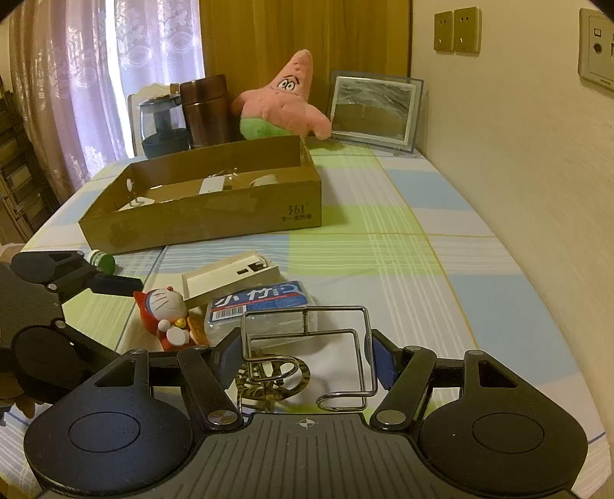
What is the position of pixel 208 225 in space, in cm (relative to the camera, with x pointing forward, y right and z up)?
(33.9, -11.9, 4.9)

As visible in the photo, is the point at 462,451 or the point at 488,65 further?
the point at 488,65

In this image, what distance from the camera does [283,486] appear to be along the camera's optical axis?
3.8 centimetres

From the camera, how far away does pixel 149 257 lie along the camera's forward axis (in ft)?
1.106

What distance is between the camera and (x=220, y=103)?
534mm

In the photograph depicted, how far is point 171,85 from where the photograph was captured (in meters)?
0.994

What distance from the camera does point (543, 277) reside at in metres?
0.251

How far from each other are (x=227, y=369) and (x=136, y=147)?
1.565 m

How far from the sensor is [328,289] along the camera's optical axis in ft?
0.927

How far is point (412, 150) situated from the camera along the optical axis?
0.546 m

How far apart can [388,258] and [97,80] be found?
1847mm

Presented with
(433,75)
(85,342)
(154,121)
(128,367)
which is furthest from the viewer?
(154,121)

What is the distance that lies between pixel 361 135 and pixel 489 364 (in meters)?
0.613

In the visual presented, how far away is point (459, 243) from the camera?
330 mm

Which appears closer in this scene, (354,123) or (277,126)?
(277,126)

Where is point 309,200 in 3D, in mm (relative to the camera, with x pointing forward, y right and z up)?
(338, 4, 77)

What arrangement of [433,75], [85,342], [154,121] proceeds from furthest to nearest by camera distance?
[154,121] > [433,75] > [85,342]

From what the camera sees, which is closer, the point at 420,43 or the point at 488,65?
the point at 488,65

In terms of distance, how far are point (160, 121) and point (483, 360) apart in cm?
71.6

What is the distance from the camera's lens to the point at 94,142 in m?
1.322

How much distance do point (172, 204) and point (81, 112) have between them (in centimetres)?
173.4

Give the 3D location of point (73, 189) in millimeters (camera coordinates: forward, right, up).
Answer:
(1520, -1669, 550)

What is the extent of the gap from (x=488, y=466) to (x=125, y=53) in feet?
6.102
